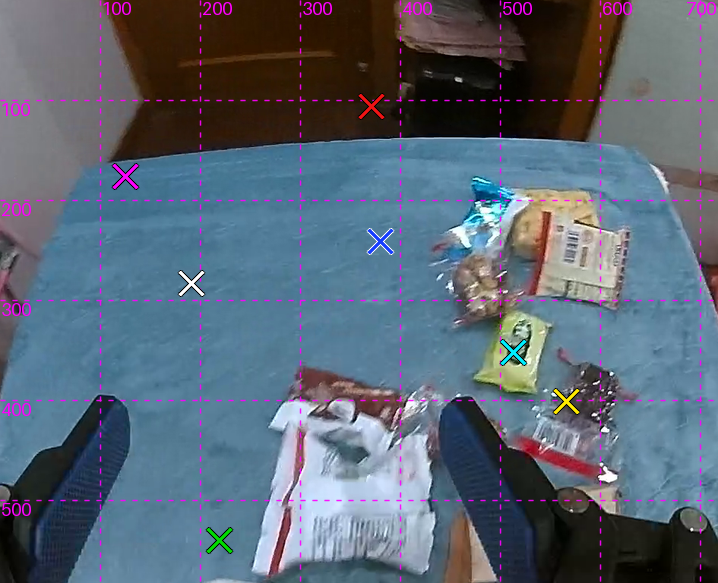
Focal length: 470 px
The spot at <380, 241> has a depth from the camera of 16 inches.
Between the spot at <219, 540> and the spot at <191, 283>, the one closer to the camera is the spot at <219, 540>.
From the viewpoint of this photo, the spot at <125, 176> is 18 inches away.
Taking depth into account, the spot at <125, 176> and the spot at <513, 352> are 17 inches apart.
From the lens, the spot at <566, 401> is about 12 inches away.
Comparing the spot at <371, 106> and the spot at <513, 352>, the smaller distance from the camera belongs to the spot at <513, 352>.
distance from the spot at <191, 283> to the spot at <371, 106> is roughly 52 inches
